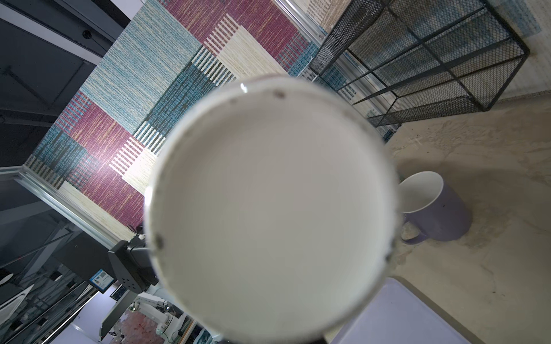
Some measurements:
What is the depth value of the point at (134, 35)?
Around 0.660 meters.
What is the depth value of the point at (382, 85)?
Around 0.661 meters.
What is the depth value of the point at (59, 165)?
Around 0.690 meters.
What is the depth value of the point at (430, 21)?
Around 0.416 meters.
What is the depth value of the point at (269, 298)?
Around 0.067 meters.
What is the depth value of the point at (51, 160)?
Around 0.686 meters.
